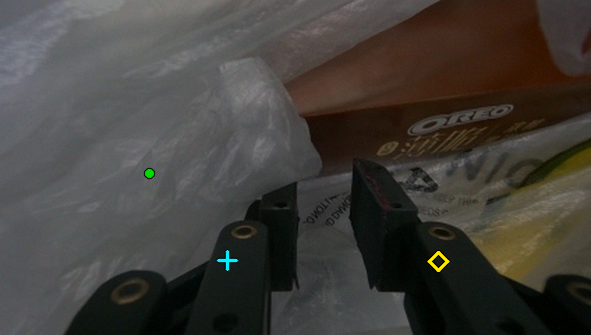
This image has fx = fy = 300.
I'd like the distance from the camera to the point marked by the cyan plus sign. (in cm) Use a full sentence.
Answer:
Judging by eye, the point marked by the cyan plus sign is 6.2 centimetres from the camera.
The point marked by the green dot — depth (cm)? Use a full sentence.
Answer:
From the viewpoint of this photo, the point marked by the green dot is 11.8 centimetres away.
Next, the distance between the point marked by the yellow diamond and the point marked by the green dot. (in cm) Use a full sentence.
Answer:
The point marked by the green dot lies at a distance from the point marked by the yellow diamond of about 10.4 centimetres.
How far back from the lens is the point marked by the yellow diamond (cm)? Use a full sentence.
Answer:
From where the picture was taken, the point marked by the yellow diamond is about 6.1 centimetres away.
